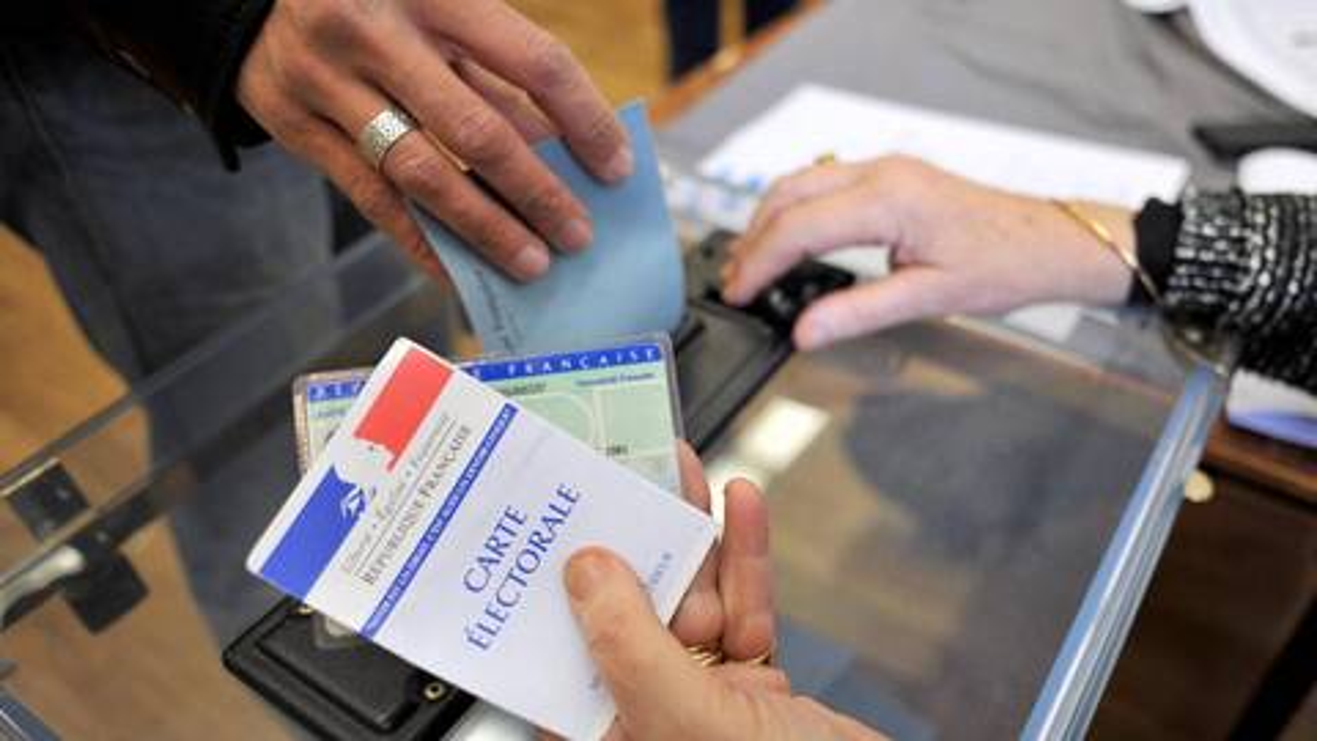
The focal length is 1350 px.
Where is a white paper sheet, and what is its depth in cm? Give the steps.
Pixel: (936, 146)
Endpoints: (739, 130), (1183, 174)
Size in the image = √((1183 - 739)² + (174 - 130)²) = 446 px
Physical size ≈ 23.9 cm
Distance = focal length × physical size / size in the image = 1350 × 23.9 / 446 = 72.3 cm
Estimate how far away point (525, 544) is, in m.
0.37
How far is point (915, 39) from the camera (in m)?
0.82
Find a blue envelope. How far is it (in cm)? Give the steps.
Pixel: (585, 278)
Endpoints: (473, 325), (668, 215)
Size in the image = √((668 - 473)² + (325 - 215)²) = 224 px
Physical size ≈ 7.8 cm
Distance = focal length × physical size / size in the image = 1350 × 7.8 / 224 = 47.0 cm
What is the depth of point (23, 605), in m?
0.47
